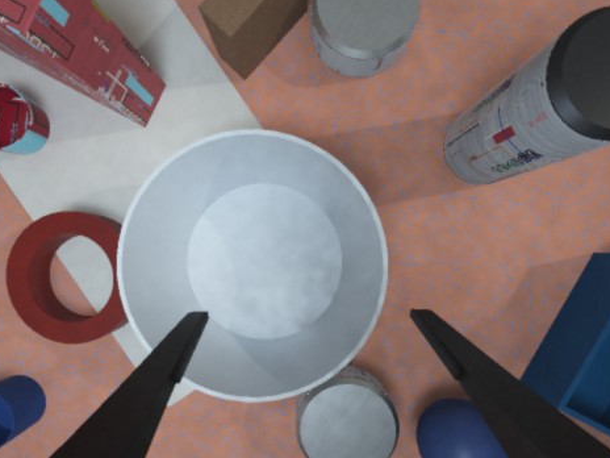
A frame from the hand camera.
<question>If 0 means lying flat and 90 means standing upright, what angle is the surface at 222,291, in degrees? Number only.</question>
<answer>0</answer>
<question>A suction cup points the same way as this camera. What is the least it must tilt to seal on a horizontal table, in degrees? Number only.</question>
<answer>3</answer>
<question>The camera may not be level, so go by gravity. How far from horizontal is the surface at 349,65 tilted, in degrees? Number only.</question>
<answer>90</answer>
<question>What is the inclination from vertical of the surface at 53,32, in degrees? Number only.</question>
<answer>0</answer>
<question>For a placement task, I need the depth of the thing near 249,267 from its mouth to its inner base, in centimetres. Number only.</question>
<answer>7</answer>
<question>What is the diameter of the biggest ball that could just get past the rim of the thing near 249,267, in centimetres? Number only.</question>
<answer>17</answer>
